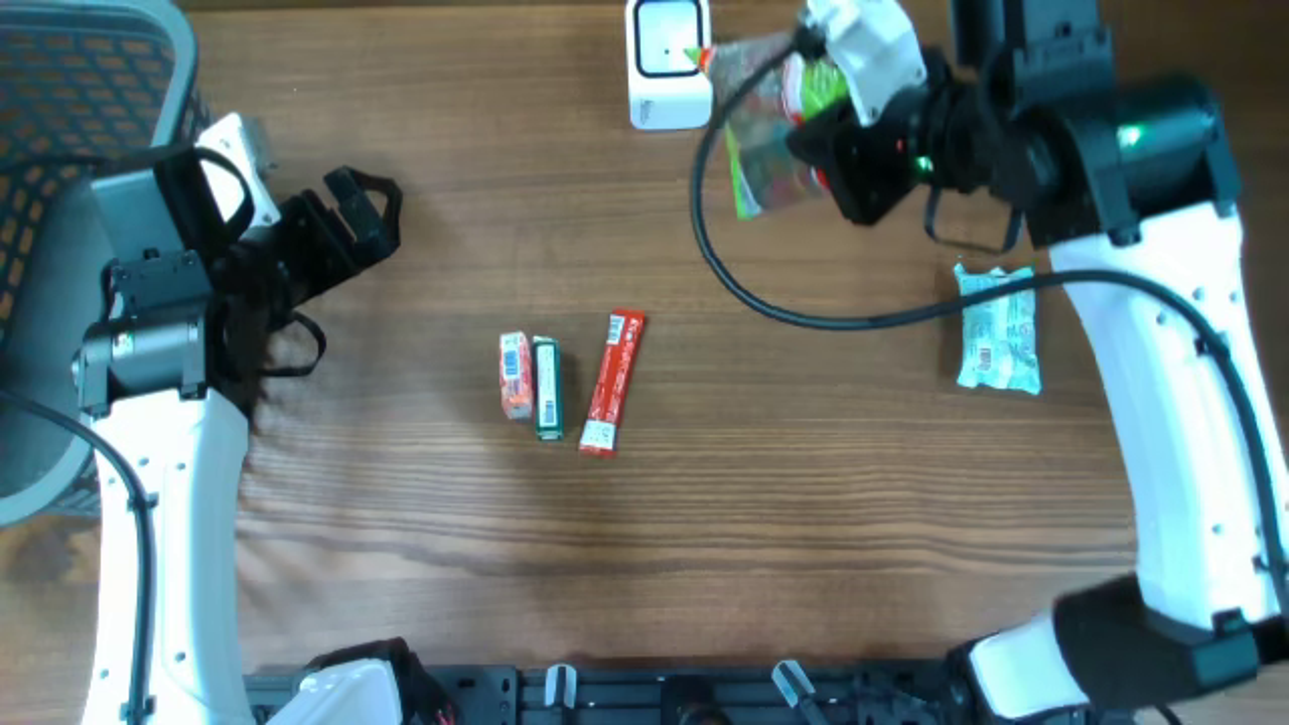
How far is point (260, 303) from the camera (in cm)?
58.1
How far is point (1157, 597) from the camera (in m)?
0.420
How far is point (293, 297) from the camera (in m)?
0.619
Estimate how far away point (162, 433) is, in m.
0.458
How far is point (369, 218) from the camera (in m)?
0.640
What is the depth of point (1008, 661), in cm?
63.0
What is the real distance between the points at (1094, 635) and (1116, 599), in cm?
2.1
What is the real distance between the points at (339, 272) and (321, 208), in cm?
4.6
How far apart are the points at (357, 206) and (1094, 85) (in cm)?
46.2
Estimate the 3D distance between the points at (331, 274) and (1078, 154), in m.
0.478
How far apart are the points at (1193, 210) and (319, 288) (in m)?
0.532
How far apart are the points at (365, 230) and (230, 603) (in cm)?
28.3
